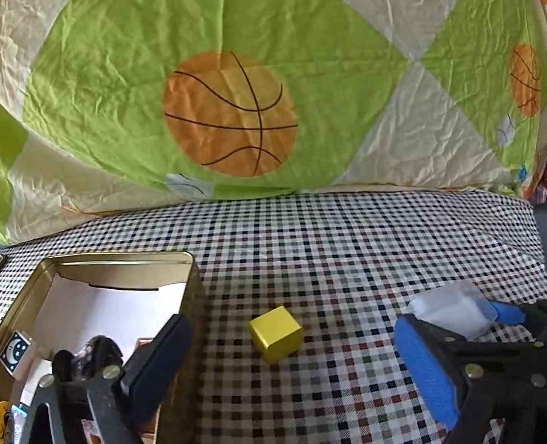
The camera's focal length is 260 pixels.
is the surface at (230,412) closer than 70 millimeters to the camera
no

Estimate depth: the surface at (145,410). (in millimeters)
59 millimeters

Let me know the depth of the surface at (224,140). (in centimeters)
29.4 centimeters

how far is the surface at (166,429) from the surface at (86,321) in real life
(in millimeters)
159 millimeters

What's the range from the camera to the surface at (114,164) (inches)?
11.7 inches

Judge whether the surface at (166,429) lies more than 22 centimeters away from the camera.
no

